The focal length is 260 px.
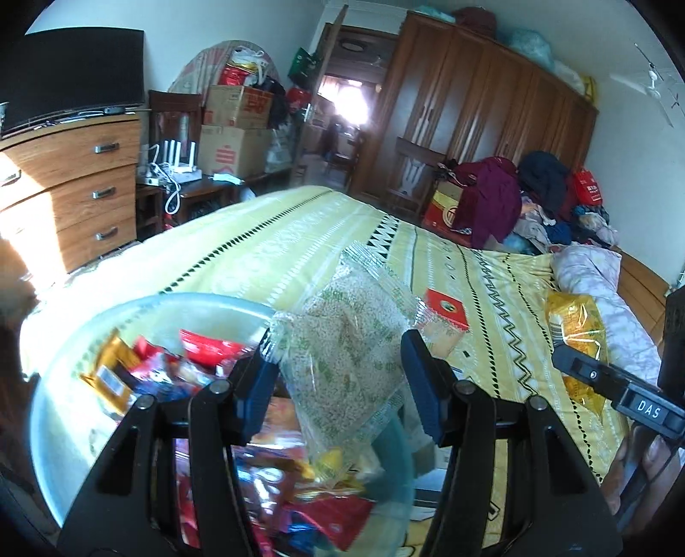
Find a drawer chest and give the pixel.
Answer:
(73, 189)

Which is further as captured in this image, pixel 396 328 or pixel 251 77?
pixel 251 77

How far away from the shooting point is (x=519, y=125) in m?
1.500

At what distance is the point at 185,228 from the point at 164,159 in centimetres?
87.5

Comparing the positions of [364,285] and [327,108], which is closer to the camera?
[364,285]

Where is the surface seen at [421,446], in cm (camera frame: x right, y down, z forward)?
(8.3, 17.0, 20.9)

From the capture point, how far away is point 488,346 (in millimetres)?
610

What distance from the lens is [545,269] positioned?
1150 mm

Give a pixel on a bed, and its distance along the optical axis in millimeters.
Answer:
(300, 240), 752 millimeters

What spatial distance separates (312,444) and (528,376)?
0.726 metres

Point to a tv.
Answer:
[69, 86]

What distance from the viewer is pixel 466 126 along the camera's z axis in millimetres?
1672

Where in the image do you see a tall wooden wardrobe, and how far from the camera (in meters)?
(484, 124), 1.616 meters

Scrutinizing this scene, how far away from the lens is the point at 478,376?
0.500 meters

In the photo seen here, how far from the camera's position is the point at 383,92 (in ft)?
5.706

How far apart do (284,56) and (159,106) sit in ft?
4.809

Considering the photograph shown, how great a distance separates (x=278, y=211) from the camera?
0.880 meters

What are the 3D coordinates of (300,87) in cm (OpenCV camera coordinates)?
(-37.5, -186.9, 215.8)

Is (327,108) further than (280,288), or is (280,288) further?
(327,108)

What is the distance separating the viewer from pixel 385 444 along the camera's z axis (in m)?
0.206

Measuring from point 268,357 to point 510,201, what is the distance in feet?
6.109
